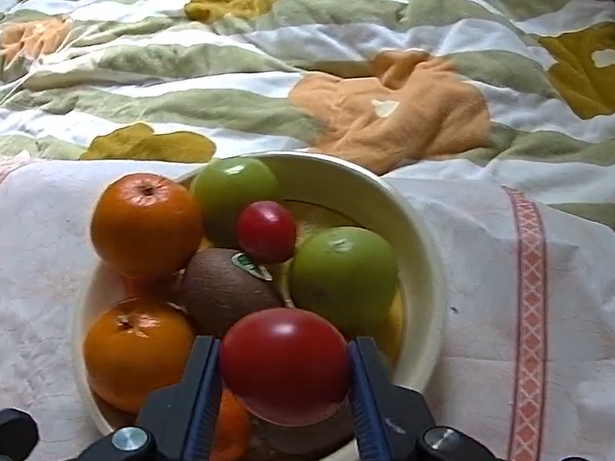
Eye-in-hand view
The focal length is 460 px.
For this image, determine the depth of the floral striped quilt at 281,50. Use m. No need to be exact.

The depth is 0.72m.

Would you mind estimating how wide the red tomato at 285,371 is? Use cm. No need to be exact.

3cm or so.

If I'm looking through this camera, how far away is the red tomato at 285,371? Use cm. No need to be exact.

It's about 10cm away.

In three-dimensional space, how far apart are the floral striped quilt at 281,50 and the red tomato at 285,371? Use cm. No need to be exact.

70cm

